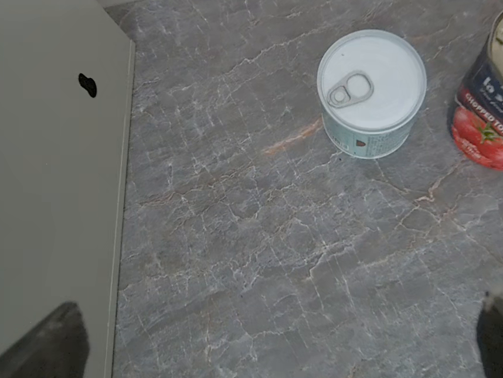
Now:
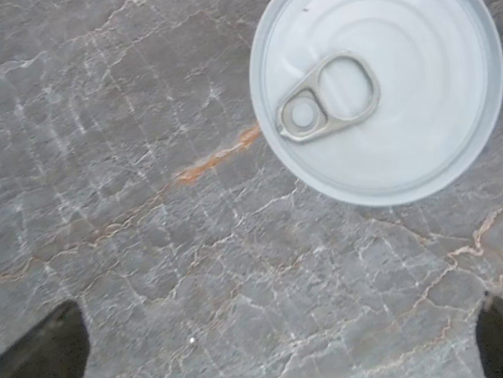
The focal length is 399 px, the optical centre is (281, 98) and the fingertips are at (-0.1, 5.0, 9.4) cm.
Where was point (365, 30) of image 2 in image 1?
[368, 64]
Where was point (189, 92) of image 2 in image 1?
[273, 107]
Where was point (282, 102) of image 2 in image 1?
[330, 91]
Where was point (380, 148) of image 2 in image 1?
[374, 114]
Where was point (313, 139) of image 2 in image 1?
[344, 106]
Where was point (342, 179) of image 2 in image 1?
[356, 124]
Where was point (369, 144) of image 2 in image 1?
[369, 109]
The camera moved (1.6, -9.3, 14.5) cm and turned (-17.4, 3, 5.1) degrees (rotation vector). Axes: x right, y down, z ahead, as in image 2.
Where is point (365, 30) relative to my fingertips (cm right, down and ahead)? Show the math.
Match in image 1: (368, 64)
Lens distortion: small
With the camera's turn undone = (368, 64) rotated by (17.4, -3, -5.1) degrees = (343, -72)
Shift in y = -72 - 30 = -102 px
Pixels from centre = -72 - 98 = -170 px
Depth = (focal length * move down - pixels from centre * move ahead) / shift = (399 * (-9.3) - (-170) * 14.5) / (-102) = (-3710.7 - (-2465)) / (-102) = -1245.7 / (-102) = 12.2 cm
Right of the camera = (x - centre x) * depth / focal length = (365 - 281) * 12.2 / 399 = 2.6 cm
Down from the camera = (y - centre y) * depth / focal length = (30 - 98) * 12.2 / 399 = -2.1 cm
From the fingertips = (right, down, depth) - fingertips = (2.6, -2.1, 12.2) - (-0.1, 5.0, 9.4) = (2.7, -7.1, 2.8) cm
Would closing now pinch that exact spot? no
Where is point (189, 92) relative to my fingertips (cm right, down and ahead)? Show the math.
Match in image 1: (273, 107)
Lens distortion: small
With the camera's turn undone = (273, 107) rotated by (17.4, -3, -5.1) degrees = (246, -16)
Shift in y = -16 - 92 = -108 px
Pixels from centre = -16 - 98 = -114 px
Depth = (focal length * move down - pixels from centre * move ahead) / shift = (399 * (-9.3) - (-114) * 14.5) / (-108) = (-3710.7 - (-1653)) / (-108) = -2057.7 / (-108) = 19.1 cm
Right of the camera = (x - centre x) * depth / focal length = (189 - 281) * 19.1 / 399 = -4.4 cm
Down from the camera = (y - centre y) * depth / focal length = (92 - 98) * 19.1 / 399 = -0.3 cm
From the fingertips = (right, down, depth) - fingertips = (-4.4, -0.3, 19.1) - (-0.1, 5.0, 9.4) = (-4.3, -5.3, 9.7) cm
Would closing now pinch that exact spot? no
